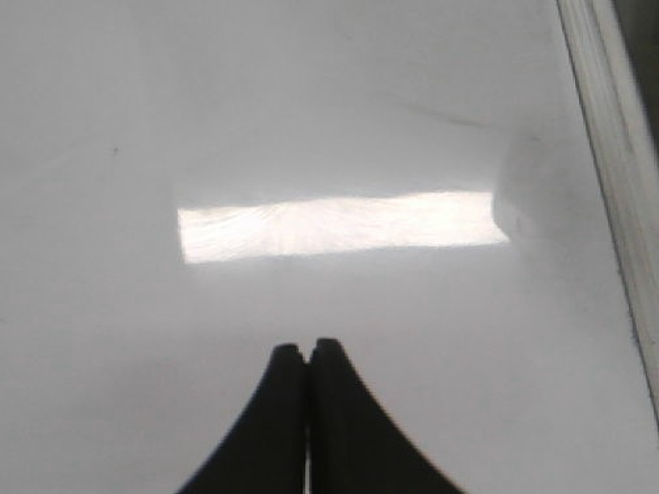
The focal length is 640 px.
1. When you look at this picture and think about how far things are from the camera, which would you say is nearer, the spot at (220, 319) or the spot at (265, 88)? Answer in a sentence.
Between the spot at (220, 319) and the spot at (265, 88), the one closer to the camera is the spot at (220, 319).
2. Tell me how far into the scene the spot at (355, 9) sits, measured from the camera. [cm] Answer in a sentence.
The picture puts the spot at (355, 9) at a depth of 24 cm.
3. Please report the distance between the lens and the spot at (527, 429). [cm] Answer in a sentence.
Measured from the camera, the spot at (527, 429) is 18 cm away.
